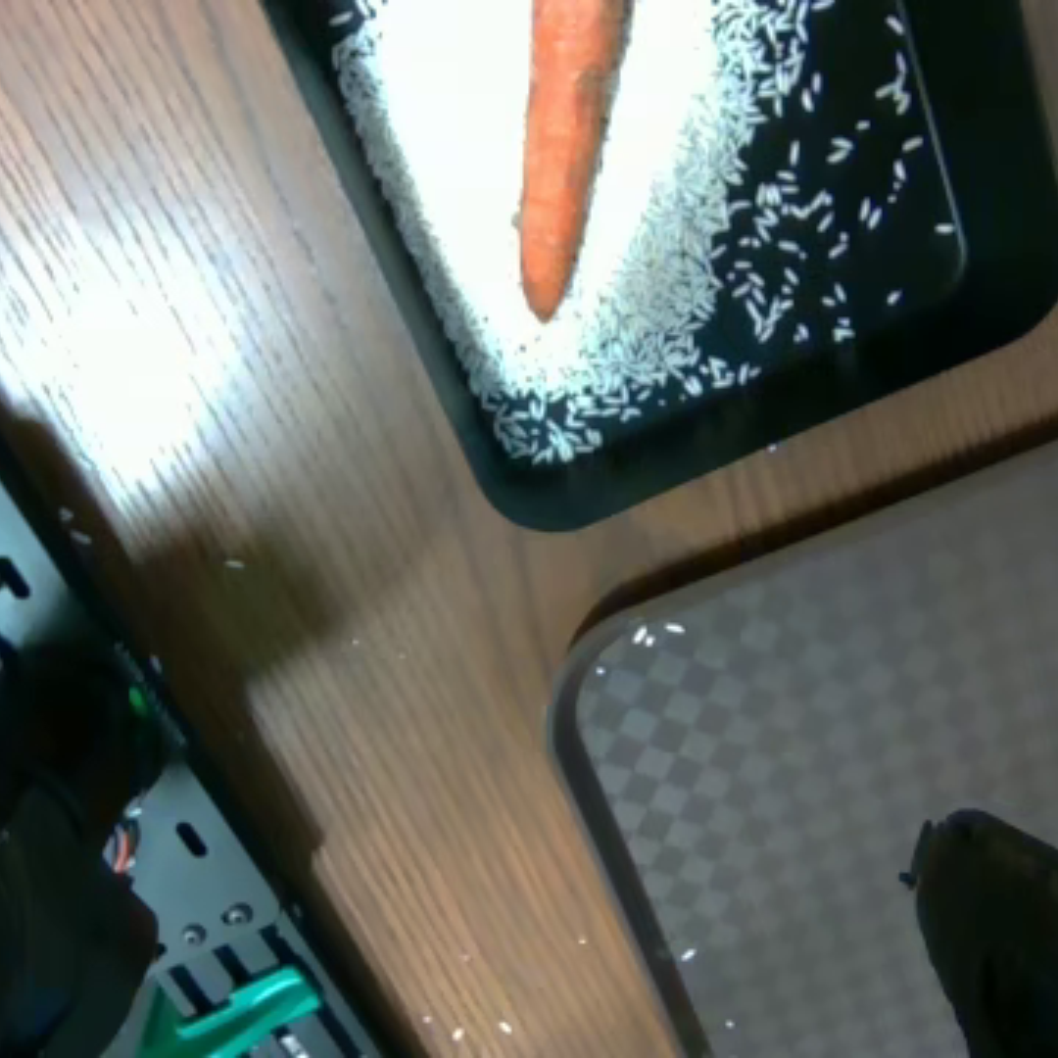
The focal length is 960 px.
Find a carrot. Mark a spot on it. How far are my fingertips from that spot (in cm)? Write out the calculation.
Where the fingertips would meet: pixel (456, 867), depth ≈ 9.5 cm
Carrot: pixel (565, 77), depth ≈ 26.9 cm
Forward = object depth - fingertip depth = 26.9 - 9.5 = 17.4 cm
Right of the fingertips ≈ 2.9 cm
Down from the fingertips ≈ -16.1 cm
Total distance = √(forward² + right² + down²) = √(17.4² + 2.9² + (-16.1)²) = 23.9 cm
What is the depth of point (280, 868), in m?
0.367
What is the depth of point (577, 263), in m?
0.302
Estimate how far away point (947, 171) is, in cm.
30.1
